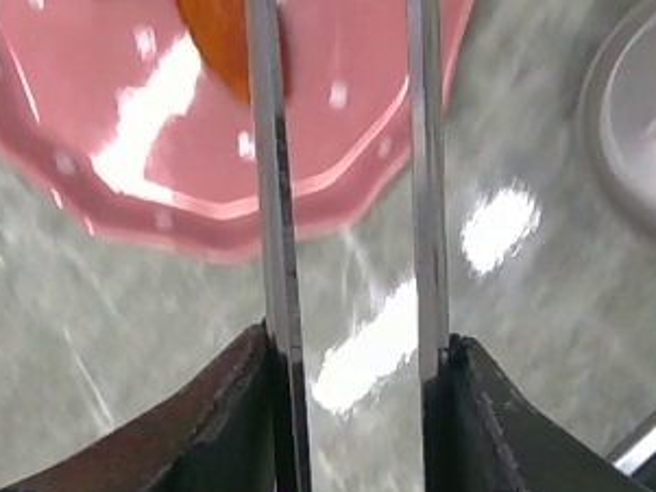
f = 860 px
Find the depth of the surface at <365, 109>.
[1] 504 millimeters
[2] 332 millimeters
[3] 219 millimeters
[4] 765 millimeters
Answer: [2] 332 millimeters
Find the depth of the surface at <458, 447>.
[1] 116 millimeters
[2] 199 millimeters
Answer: [1] 116 millimeters
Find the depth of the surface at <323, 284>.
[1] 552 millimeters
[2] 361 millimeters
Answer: [2] 361 millimeters
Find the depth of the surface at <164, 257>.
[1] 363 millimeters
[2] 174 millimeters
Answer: [1] 363 millimeters
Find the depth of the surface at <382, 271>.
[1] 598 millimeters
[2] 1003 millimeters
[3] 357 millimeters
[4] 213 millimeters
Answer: [3] 357 millimeters
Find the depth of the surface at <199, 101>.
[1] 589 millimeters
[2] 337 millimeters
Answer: [2] 337 millimeters
